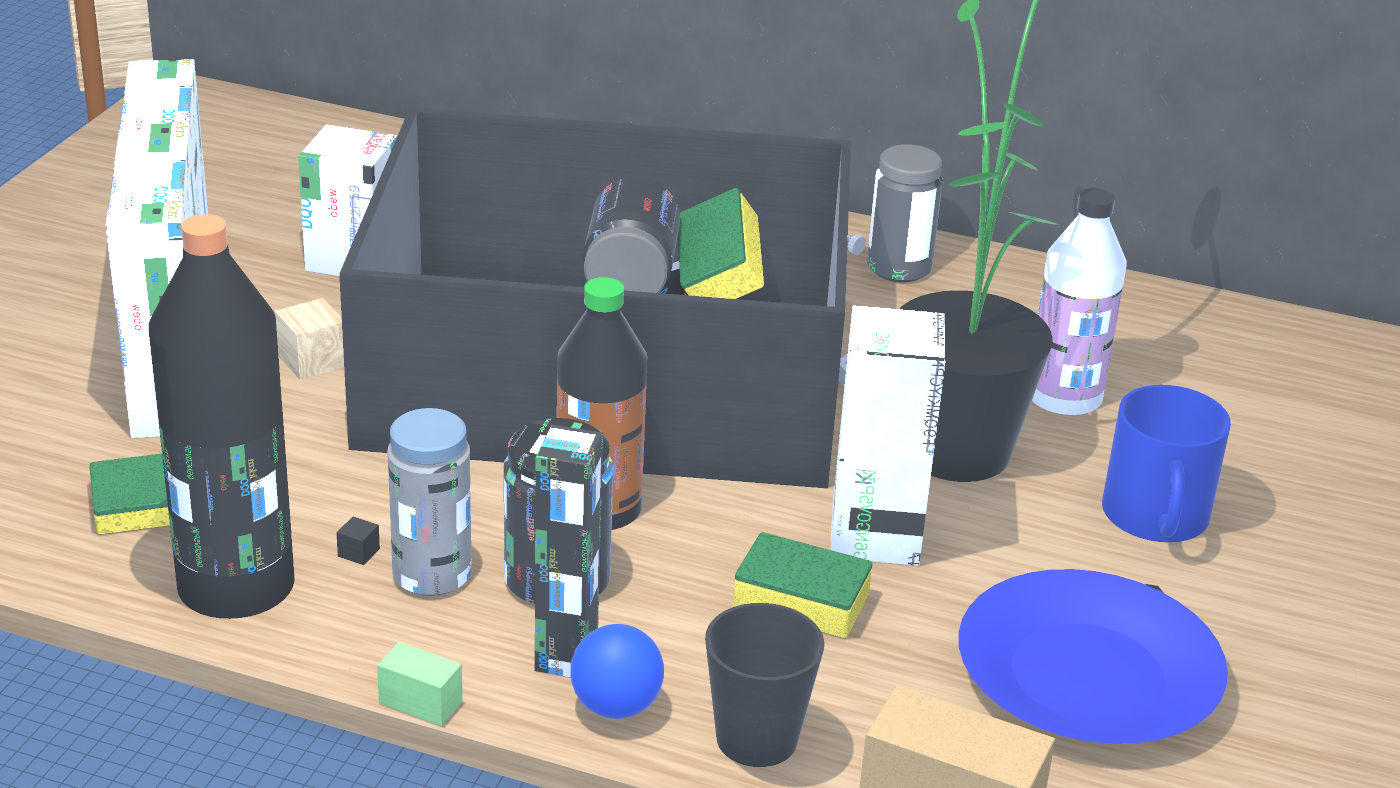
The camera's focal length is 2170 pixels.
(1) How far is the box at 338,191 from me, looking through this camera, in m? Tell me briefly.
Solution: Around 1.99 m.
(2) Find the difference in distance from the camera, the jar at 633,235 versus pixel 170,289. (in m) Tell me briefly.
Solution: Close to 0.33 m.
(3) Please verify whether the lens is less than 3 m from the bottle at 1081,307. Yes or no?
Solution: Yes
(4) Which one is less deep in the scene, pixel 1252,329 or pixel 1030,685? Tell me briefly.
Solution: Pixel 1030,685 is closest.
(5) Tell me the distance from the camera to pixel 582,670. (in m) Tell me briefly.
Solution: Approximately 1.52 m.
(6) I'd like to know which is nearer the camera: pixel 1174,368 or pixel 549,422. Tell me briefly.
Solution: It's pixel 549,422.
(7) Less than 3 m between the lens and pixel 130,299? Yes or no?
Solution: Yes
